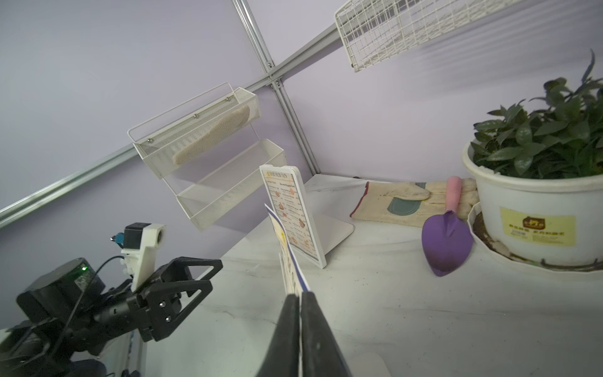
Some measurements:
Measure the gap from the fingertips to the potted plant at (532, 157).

~295mm.

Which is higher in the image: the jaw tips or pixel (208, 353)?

The jaw tips.

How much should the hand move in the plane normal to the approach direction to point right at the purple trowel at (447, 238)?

Right by 247mm, down by 146mm.

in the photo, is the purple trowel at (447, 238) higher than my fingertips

Yes.

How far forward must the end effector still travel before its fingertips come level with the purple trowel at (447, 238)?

~217mm.

